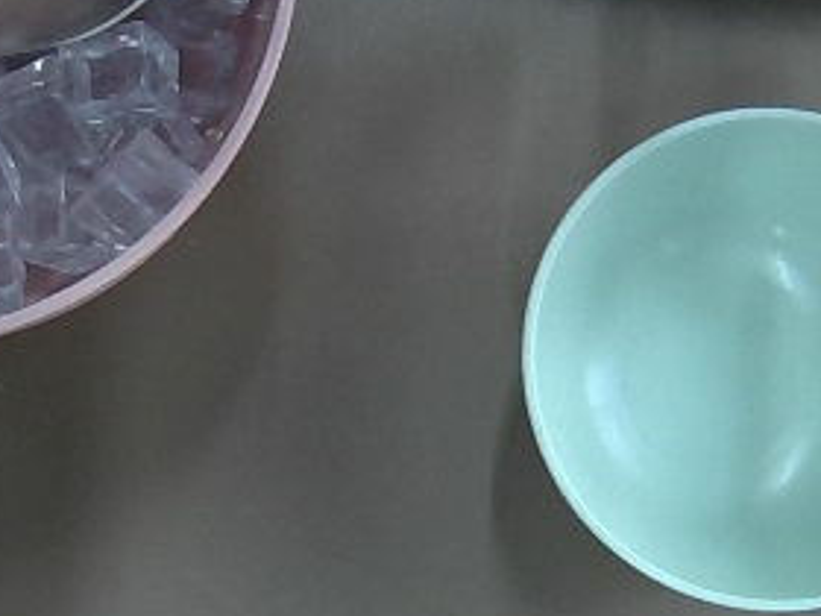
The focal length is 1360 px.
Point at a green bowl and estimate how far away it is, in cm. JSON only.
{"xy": [775, 332], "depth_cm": 40.8}
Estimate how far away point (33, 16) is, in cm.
31.7
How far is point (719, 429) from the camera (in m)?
0.408
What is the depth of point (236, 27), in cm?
35.2
